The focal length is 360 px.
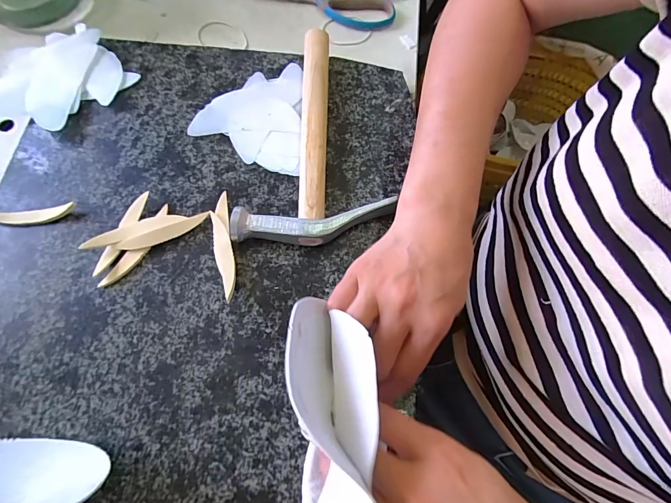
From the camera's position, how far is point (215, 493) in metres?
0.255

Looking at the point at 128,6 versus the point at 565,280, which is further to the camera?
the point at 128,6

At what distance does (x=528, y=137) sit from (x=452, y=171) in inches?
38.32

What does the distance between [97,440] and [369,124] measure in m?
0.352

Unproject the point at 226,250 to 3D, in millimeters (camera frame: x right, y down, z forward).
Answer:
(-94, -1, 310)

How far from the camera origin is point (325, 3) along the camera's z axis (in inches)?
17.31

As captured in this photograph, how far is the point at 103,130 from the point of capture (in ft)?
1.170

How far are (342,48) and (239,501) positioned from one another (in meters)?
0.461

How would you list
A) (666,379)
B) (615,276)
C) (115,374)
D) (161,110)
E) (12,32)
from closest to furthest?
(666,379), (615,276), (115,374), (161,110), (12,32)

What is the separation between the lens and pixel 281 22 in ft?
1.464

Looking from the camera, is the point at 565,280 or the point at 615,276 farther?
the point at 565,280

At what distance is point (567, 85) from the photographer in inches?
41.39

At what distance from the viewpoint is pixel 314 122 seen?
1.115ft

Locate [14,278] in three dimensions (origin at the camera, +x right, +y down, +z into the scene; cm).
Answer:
(-26.7, 2.2, 30.4)

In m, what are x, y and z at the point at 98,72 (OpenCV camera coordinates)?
(-0.247, -0.187, 0.377)

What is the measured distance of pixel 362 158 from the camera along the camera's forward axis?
1.153 feet

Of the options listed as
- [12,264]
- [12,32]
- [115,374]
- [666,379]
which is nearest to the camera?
[666,379]

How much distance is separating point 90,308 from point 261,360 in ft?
0.482

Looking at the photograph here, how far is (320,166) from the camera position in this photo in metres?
0.325

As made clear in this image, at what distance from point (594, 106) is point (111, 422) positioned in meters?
0.407

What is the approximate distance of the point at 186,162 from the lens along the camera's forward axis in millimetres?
347

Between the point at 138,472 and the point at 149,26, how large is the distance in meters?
0.474

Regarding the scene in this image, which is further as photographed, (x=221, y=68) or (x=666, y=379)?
(x=221, y=68)
